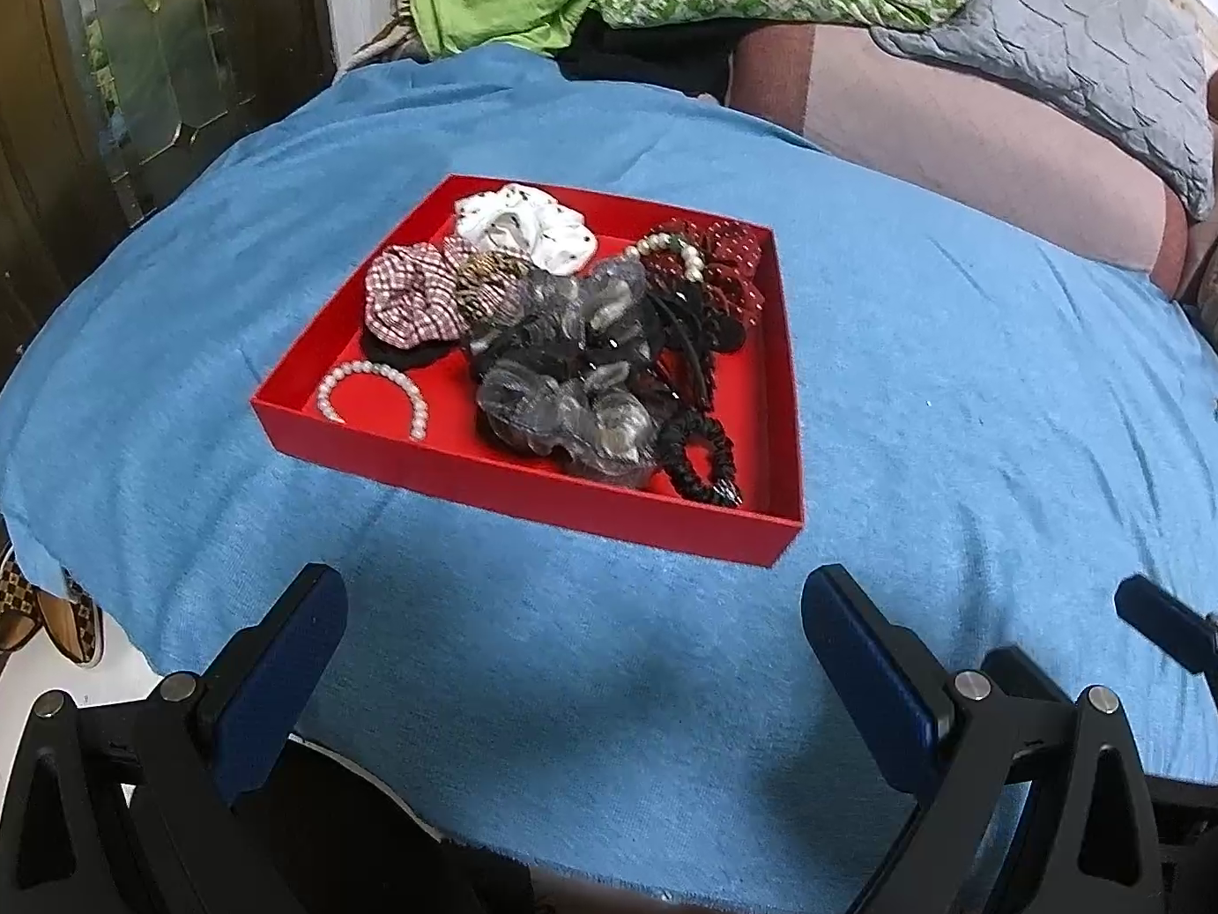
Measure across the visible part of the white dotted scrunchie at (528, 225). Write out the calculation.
Actual size ≈ 9.3 cm
Opposite edges: (458, 202), (597, 248)
Size in the image = sqrt((597 - 458)^2 + (248 - 202)^2) = 146 px
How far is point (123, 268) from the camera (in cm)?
34.9
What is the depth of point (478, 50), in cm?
60.7
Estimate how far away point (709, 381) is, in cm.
24.0
